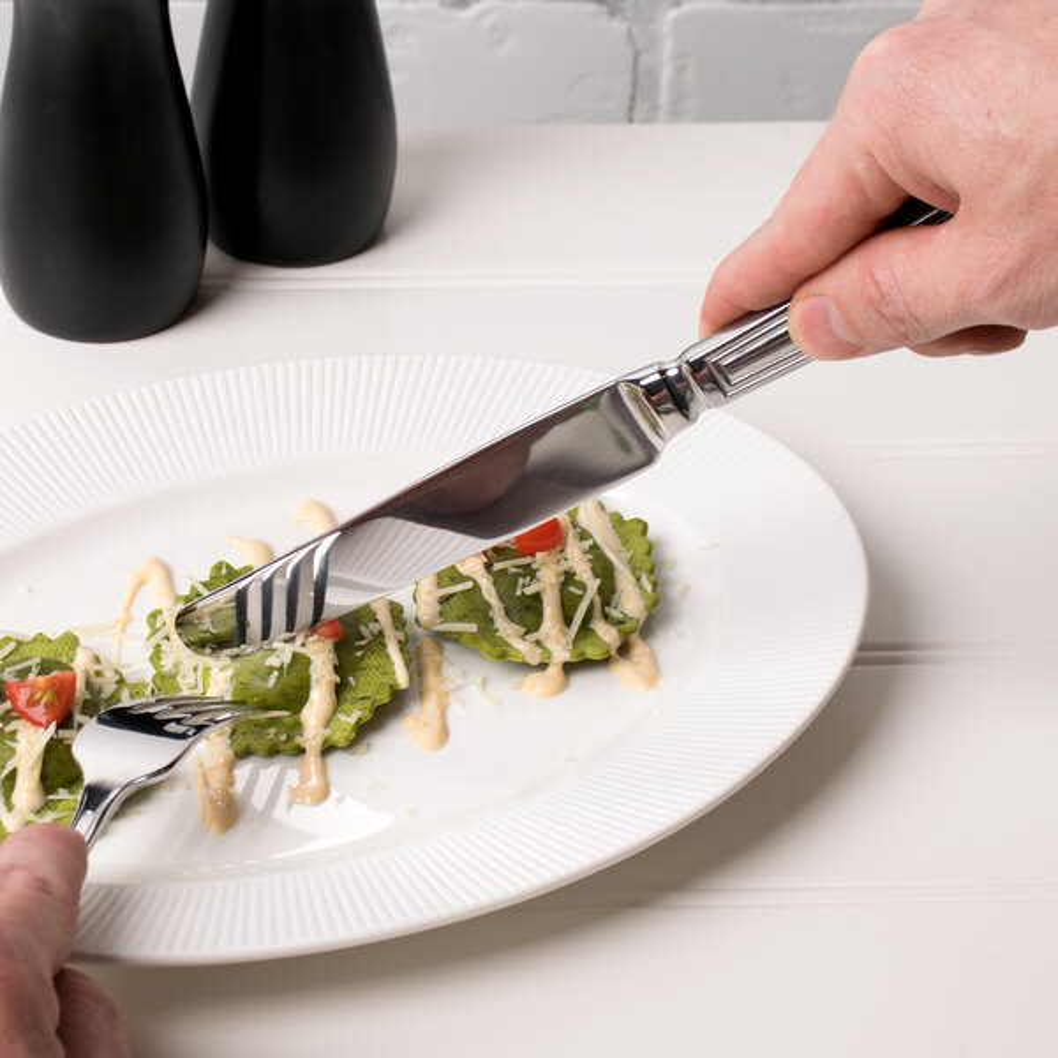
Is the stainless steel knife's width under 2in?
yes
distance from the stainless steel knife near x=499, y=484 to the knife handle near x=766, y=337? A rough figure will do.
About 3in apart.
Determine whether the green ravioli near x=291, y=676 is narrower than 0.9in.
no
